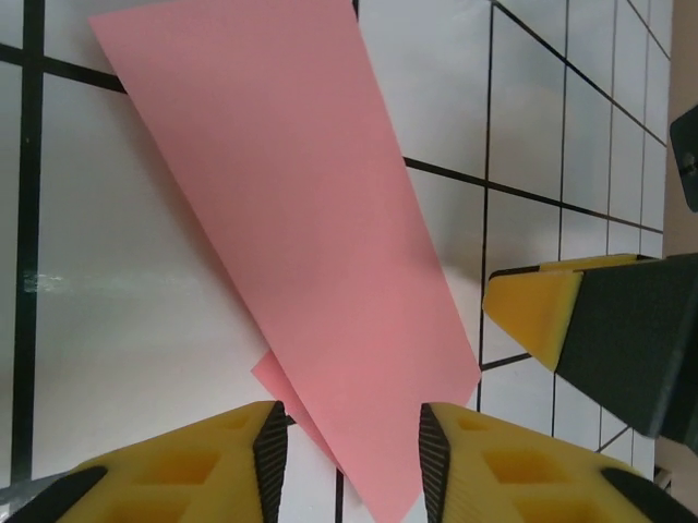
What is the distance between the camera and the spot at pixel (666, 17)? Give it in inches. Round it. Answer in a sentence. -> The spot at pixel (666, 17) appears at a camera distance of 19 inches.
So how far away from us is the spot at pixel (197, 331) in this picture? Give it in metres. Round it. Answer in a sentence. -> From the lens, the spot at pixel (197, 331) is about 0.13 metres away.
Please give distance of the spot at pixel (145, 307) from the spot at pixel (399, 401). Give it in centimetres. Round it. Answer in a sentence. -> The distance separating the spot at pixel (145, 307) and the spot at pixel (399, 401) is roughly 11 centimetres.
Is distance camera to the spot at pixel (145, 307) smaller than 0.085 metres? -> No.
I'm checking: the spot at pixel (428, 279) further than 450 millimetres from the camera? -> No.
